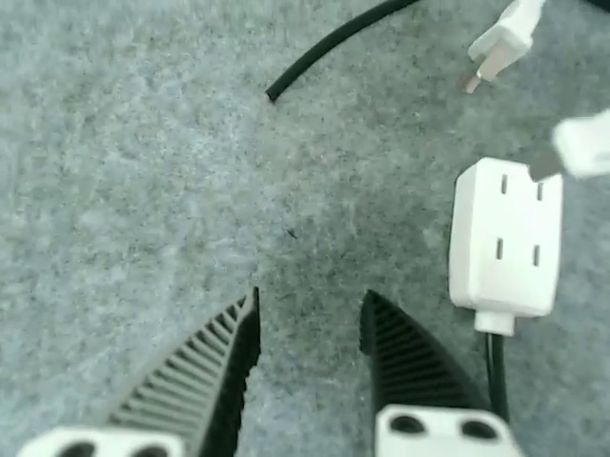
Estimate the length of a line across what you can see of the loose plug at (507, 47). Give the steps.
Physical size ≈ 1.3 cm
Endpoints: (488, 29), (519, 58)
Apparent size = sqrt((519 - 488)^2 + (58 - 29)^2) = 42 px
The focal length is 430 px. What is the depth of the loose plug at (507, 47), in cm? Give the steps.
Distance = focal length * physical size / apparent size = 430 * 1.3 / 42 = 13.3 cm
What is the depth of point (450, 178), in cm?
14.2
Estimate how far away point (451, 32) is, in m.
0.147
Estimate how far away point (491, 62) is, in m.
0.133
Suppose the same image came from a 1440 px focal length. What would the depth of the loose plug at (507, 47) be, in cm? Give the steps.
Distance = focal length * physical size / apparent size = 1440 * 1.3 / 42 = 44.6 cm
